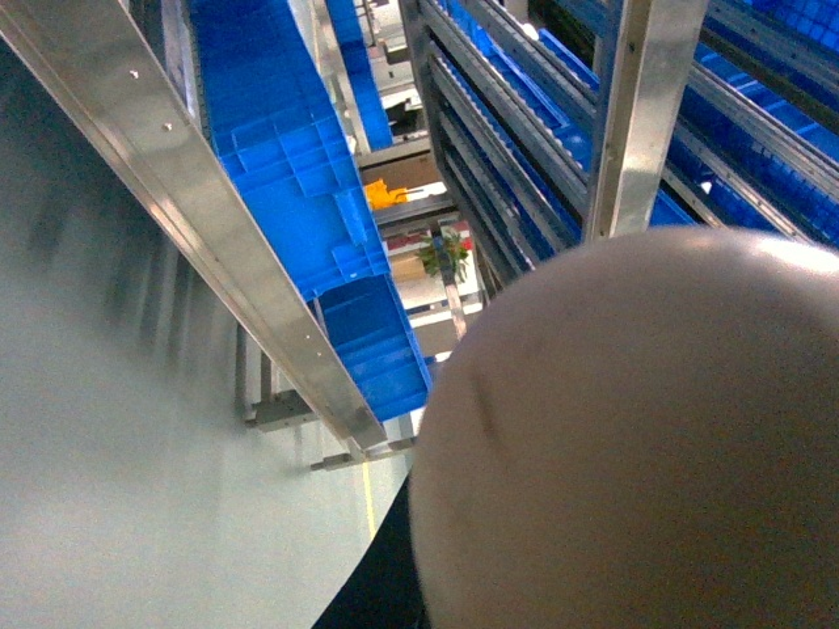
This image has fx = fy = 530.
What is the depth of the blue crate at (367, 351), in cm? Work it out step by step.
True size ≈ 14.8 cm
Edges: (342, 362), (412, 334)
Size in the image = sqrt((412 - 342)^2 + (362 - 334)^2) = 75 px
Depth = focal length * true size / size in the image = 530 * 14.8 / 75 = 104.6 cm
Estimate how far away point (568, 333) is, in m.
0.08
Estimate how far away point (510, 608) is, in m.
0.07
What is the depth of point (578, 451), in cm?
7.0
